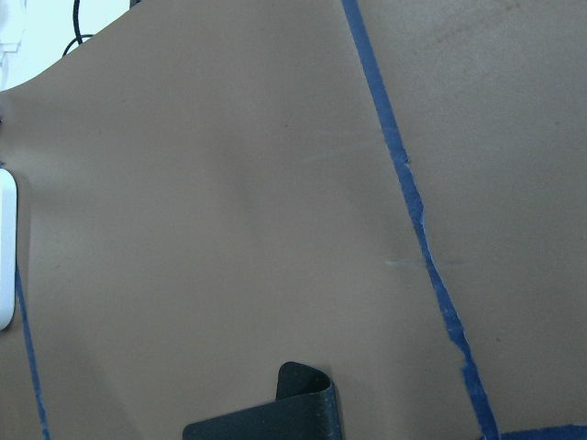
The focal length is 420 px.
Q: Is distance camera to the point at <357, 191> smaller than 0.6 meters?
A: Yes
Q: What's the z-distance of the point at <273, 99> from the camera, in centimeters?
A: 32.2 centimeters
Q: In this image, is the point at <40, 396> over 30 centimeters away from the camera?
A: Yes
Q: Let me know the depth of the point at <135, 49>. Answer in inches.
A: 15.1 inches
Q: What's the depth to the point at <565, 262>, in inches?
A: 9.5 inches
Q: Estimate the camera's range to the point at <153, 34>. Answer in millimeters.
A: 375 millimeters
